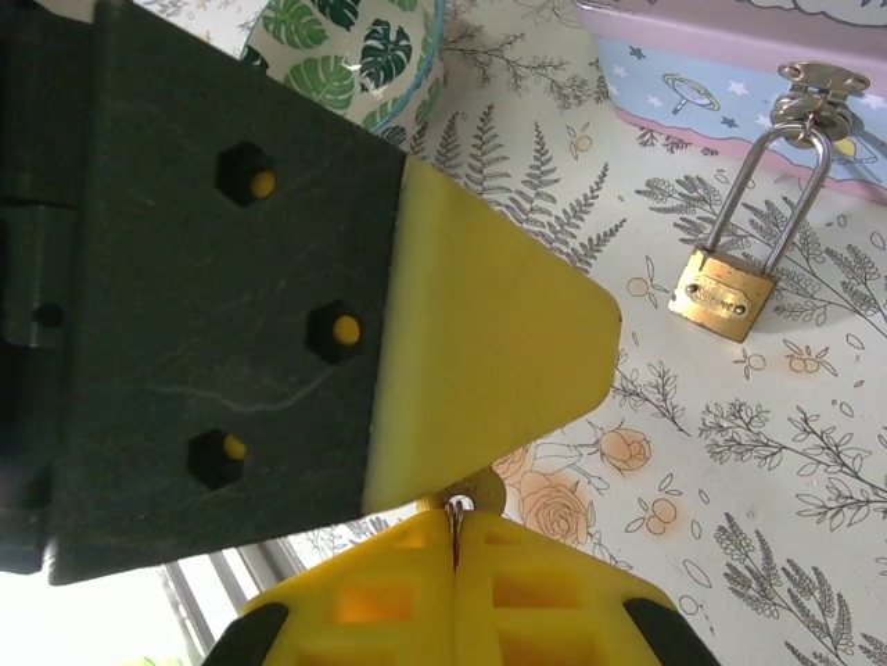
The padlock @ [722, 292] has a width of 2.5 cm.
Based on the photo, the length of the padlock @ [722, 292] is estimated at 7.4 cm.
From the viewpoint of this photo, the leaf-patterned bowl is 30.3 cm away.
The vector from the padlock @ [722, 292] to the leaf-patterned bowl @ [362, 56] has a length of 23.2 cm.
